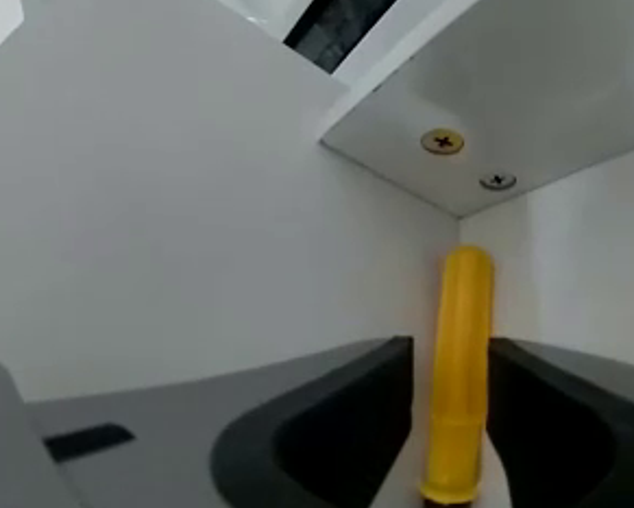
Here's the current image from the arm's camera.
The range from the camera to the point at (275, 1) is 44cm.
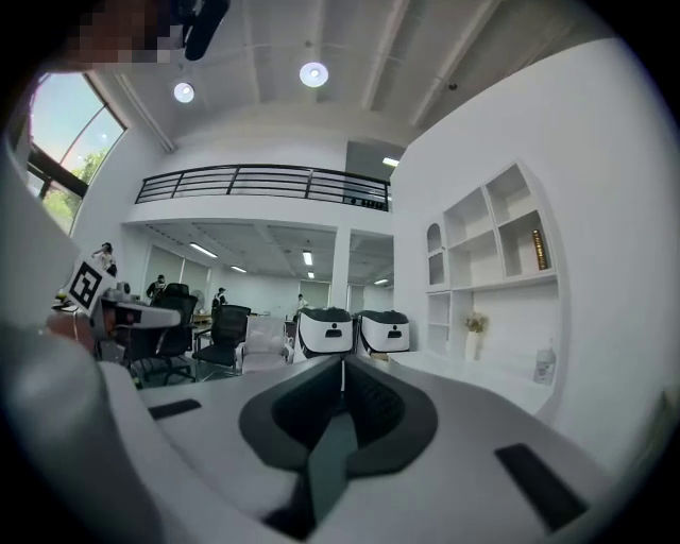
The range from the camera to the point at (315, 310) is 158cm.
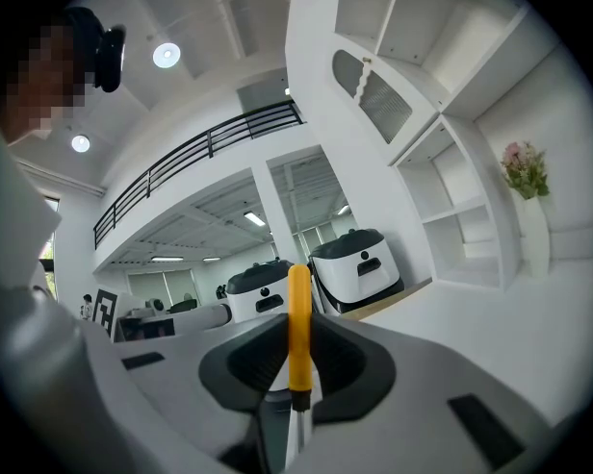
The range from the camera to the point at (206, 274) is 632cm.
